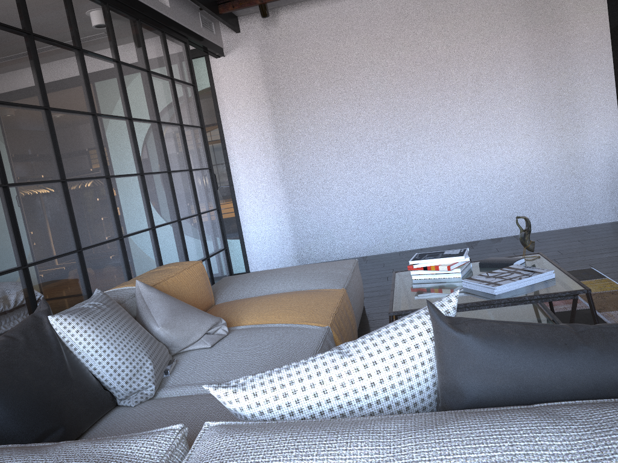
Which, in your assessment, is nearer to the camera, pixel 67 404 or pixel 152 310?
pixel 67 404

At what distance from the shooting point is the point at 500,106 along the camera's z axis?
534 cm

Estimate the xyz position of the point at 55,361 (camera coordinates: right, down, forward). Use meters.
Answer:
(-0.73, 0.36, 1.54)

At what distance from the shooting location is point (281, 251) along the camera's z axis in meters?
5.96

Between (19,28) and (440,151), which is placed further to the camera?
(440,151)

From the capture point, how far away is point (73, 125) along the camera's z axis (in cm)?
296

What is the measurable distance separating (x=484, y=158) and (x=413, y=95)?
97 cm

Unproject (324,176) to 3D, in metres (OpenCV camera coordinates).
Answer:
(0.17, -0.62, 5.75)

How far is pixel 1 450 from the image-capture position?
898 millimetres

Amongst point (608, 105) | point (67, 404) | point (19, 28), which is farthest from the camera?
point (608, 105)

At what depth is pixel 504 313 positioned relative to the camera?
2.54 meters

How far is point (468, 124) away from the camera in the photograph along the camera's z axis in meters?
5.42

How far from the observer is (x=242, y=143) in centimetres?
585

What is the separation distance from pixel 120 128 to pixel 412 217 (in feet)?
10.6

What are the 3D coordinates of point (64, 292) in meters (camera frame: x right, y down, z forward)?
(-1.22, 0.29, 2.68)

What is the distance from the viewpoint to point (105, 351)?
167 centimetres

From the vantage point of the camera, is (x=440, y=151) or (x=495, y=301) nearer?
(x=495, y=301)

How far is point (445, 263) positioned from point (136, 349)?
4.84 feet

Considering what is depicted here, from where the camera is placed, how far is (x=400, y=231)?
5.70 meters

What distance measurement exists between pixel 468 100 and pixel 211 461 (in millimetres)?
5240

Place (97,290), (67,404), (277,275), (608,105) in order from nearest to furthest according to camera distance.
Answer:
(67,404) → (97,290) → (277,275) → (608,105)

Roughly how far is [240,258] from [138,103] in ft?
8.73

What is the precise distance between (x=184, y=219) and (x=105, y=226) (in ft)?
3.63
